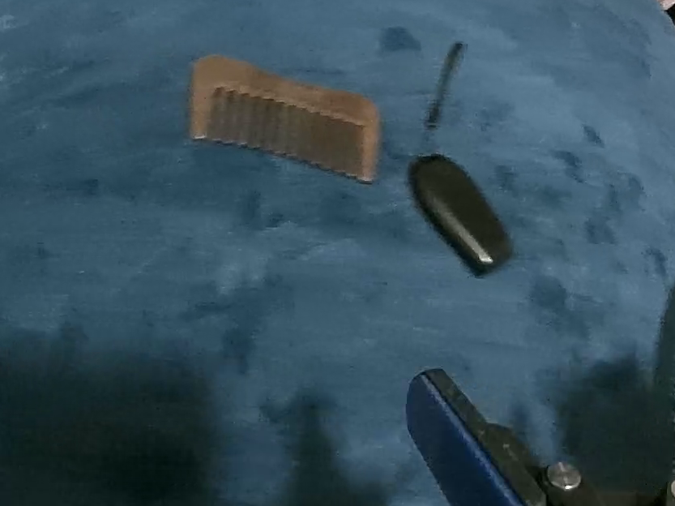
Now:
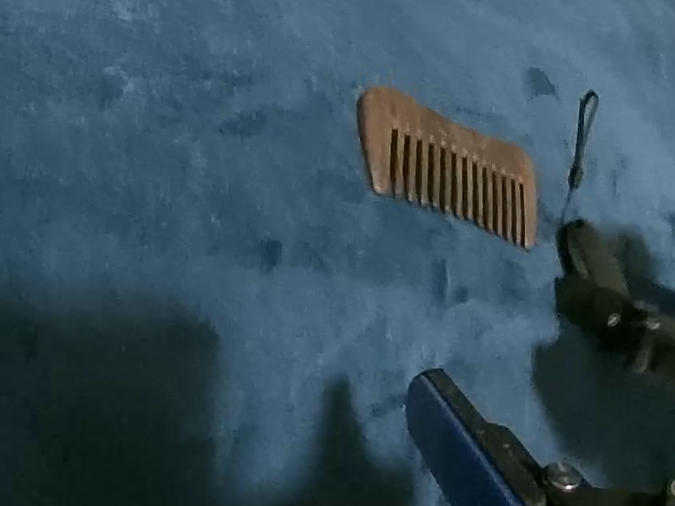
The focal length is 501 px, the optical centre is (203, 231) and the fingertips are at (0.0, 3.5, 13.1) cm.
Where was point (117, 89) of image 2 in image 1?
out of view
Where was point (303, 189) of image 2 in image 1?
[126, 141]
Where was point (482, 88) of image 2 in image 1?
[329, 50]
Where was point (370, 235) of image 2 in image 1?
[182, 172]
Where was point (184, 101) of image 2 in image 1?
[37, 84]
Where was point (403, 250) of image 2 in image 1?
[214, 183]
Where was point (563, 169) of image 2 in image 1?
[419, 113]
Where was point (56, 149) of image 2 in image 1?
out of view
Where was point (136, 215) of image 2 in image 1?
out of view
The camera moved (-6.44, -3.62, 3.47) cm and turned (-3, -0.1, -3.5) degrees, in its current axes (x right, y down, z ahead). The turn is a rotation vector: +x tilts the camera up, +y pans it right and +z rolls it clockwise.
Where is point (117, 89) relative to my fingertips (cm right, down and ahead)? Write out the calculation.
Same point in image 1: out of view, so can't triangulate
Depth ~ 17.5 cm
Right of the camera ~ -3.1 cm
Down from the camera ~ -5.1 cm
From the fingertips = (right, down, depth) - fingertips = (-3.1, -5.1, 17.5) - (0.0, 3.5, 13.1) = (-3.1, -8.6, 4.4) cm
Between the fingers? no
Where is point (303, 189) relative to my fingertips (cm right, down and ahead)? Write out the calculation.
Same point in image 1: (126, 141)
Lens distortion: small
With the camera's turn undone = (126, 141) rotated by (3, 0.1, 3.5) degrees = (133, 109)
Disparity in x = 133 - 303 = -170 px
Pixels from centre = 133 - 203 = -70 px
Depth = (focal length * move right - pixels from centre * move ahead) / disparity = (501 * (-6.44) - (-70) * 3.47) / (-170) = (-3226.44 - (-242.9)) / (-170) = -2983.54 / (-170) = 17.6 cm
Right of the camera = (x - centre x) * depth / focal length = (303 - 203) * 17.6 / 501 = 3.5 cm
Down from the camera = (y - centre y) * depth / focal length = (189 - 231) * 17.6 / 501 = -1.5 cm
From the fingertips = (right, down, depth) - fingertips = (3.5, -1.5, 17.6) - (0.0, 3.5, 13.1) = (3.5, -5.0, 4.5) cm
Between the fingers? no
